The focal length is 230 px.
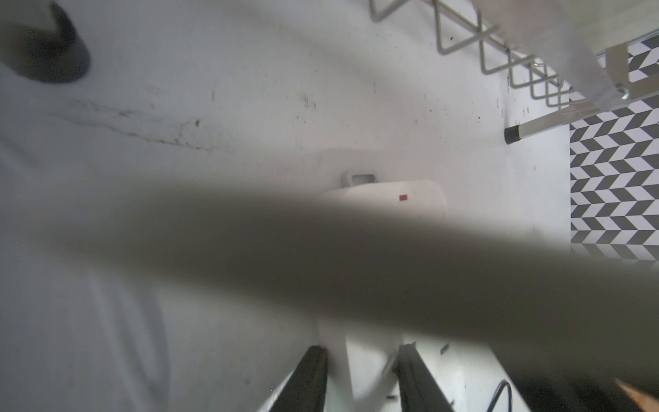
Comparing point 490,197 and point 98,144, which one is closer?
point 98,144

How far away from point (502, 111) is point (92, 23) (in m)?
0.321

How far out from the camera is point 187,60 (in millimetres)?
82

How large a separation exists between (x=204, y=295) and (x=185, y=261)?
0.045 feet

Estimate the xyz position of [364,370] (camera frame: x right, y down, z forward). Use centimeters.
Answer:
(0.9, 5.4, 8.4)

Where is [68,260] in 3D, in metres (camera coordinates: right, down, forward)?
(-0.078, 0.013, 0.066)

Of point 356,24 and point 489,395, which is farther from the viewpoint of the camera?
point 489,395

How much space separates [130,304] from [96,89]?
6.2 centimetres

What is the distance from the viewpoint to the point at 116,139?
7.1 cm

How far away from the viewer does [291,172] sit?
10.5 cm

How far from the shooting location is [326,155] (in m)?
0.115

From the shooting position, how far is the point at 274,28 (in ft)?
0.329

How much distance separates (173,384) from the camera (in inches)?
3.13

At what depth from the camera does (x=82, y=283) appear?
6.7 cm

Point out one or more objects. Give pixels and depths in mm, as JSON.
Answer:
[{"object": "power strip", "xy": [364, 367], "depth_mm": 84}]

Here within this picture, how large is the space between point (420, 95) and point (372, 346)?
0.500ft

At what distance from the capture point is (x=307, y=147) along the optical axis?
0.358ft

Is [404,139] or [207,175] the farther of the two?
[404,139]
